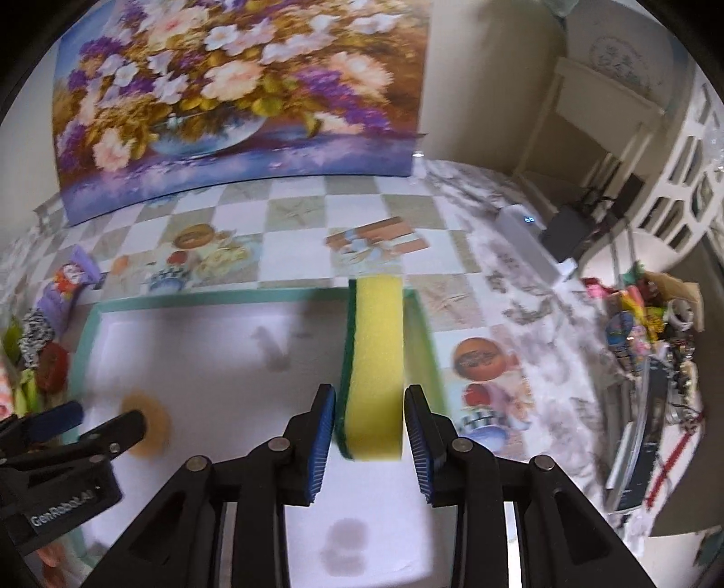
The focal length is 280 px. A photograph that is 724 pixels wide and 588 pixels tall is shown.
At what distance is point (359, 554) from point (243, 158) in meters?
0.417

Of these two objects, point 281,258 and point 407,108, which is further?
point 407,108

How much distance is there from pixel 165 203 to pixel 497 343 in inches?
16.91

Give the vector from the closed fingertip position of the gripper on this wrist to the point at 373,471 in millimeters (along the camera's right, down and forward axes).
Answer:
(3, 63, 33)

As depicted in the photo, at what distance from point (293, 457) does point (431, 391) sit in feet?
0.408

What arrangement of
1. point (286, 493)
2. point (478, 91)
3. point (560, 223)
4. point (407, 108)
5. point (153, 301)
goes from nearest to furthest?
point (286, 493) → point (153, 301) → point (560, 223) → point (407, 108) → point (478, 91)

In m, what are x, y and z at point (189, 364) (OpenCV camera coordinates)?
(-0.136, 0.035, 0.181)

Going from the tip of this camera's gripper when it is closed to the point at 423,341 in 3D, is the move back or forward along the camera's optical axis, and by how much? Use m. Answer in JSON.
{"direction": "forward", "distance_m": 0.064}

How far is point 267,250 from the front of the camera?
248 mm

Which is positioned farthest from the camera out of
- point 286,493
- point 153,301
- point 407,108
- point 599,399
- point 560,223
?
point 407,108

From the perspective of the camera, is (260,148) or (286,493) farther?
(260,148)

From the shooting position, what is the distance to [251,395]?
178mm

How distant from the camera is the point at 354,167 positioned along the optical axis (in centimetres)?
32.5

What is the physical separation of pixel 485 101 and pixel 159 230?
52.3 centimetres

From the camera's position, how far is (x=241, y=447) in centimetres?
15.8

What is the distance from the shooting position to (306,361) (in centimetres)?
19.7

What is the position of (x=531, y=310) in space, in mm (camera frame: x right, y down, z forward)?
(171, -9, 254)

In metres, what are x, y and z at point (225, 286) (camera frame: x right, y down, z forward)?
(-0.126, -0.029, 0.223)

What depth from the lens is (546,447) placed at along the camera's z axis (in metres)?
0.180

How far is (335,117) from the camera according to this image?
276 mm

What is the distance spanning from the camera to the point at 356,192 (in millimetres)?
310

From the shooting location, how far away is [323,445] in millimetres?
88

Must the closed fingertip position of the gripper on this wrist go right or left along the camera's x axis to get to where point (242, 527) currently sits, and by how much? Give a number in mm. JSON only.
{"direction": "left", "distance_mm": 28}

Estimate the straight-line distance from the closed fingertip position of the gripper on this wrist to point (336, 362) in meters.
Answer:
0.074

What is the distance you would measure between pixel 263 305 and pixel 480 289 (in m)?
0.199

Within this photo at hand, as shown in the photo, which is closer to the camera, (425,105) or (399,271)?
(399,271)

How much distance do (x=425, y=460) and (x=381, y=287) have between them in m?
0.092
